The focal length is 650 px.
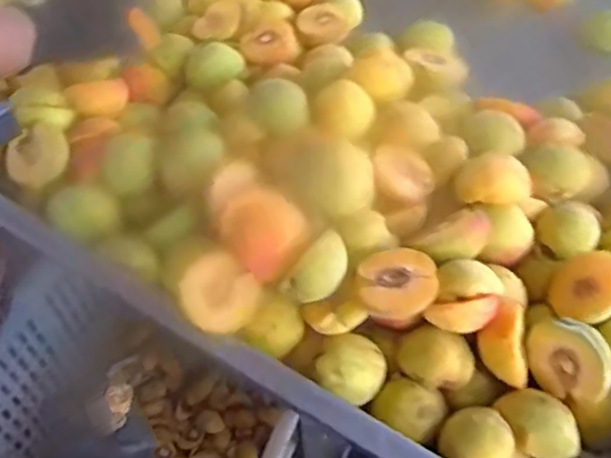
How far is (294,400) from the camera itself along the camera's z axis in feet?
1.552

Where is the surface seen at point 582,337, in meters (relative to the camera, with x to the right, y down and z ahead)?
(0.198, 0.078, 0.466)

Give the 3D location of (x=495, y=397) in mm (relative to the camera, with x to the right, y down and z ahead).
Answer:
(142, 126, 488)

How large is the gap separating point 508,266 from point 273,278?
0.203 meters

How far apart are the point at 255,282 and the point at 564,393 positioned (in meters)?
0.244

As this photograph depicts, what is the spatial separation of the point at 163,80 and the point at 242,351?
12.95 inches

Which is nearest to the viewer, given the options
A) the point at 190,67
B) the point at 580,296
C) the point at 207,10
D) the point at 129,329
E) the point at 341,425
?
the point at 341,425

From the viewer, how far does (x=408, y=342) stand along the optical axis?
50.2 centimetres

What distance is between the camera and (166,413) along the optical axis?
2.923 ft

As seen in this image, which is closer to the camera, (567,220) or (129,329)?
(567,220)

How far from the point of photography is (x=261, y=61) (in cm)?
69.0

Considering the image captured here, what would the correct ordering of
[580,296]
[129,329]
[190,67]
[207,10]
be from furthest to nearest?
[129,329] > [207,10] > [190,67] > [580,296]

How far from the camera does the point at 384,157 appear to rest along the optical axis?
552 millimetres

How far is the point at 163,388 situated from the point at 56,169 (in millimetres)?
431

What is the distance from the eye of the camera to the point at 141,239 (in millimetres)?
539

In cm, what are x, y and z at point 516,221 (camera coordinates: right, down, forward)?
(17.6, -0.7, 54.1)

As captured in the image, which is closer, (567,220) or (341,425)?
(341,425)

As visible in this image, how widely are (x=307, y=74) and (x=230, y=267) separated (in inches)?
10.17

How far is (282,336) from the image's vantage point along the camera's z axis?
50.0 centimetres

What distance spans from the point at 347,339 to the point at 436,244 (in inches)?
4.00

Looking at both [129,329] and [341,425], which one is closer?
[341,425]

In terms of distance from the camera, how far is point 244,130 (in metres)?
0.595

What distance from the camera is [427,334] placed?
49.8 centimetres
